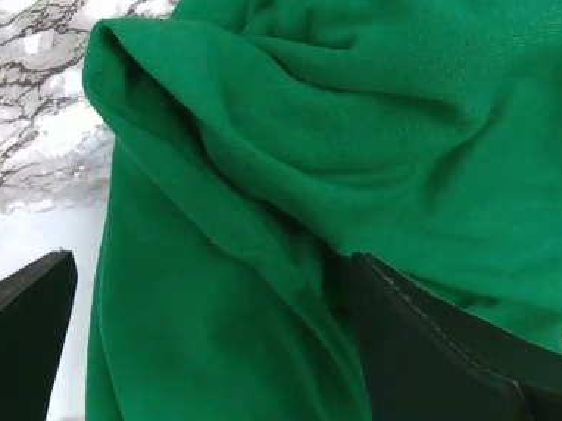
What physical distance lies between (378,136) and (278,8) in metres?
0.05

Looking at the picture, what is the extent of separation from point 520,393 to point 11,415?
89mm

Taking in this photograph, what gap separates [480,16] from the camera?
0.15 m

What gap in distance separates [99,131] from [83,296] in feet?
0.20

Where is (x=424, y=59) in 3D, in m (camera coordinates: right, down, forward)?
(0.035, -0.037, 0.144)

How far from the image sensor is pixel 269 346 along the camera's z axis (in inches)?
7.17

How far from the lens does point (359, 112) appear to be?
15.3 cm

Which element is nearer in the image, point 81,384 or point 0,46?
point 0,46

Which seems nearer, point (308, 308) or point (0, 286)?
point (0, 286)

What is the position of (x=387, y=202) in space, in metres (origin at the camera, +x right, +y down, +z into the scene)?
(0.030, -0.002, 0.166)

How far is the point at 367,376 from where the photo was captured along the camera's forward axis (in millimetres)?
136

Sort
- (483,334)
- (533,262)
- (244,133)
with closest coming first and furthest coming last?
(483,334)
(244,133)
(533,262)

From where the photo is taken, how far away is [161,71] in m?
0.14

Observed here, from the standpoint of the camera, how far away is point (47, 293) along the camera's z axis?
0.413ft

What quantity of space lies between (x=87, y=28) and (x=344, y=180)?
0.10m

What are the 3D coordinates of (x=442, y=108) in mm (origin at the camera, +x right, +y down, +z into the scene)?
(42, -27, 153)

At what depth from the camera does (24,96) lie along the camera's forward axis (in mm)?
185

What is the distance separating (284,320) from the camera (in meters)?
0.18

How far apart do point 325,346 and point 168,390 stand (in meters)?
0.05

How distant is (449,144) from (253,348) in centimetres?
8.5

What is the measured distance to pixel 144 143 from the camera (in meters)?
0.15

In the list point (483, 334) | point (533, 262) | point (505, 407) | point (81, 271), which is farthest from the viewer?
point (81, 271)

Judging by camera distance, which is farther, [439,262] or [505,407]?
[439,262]
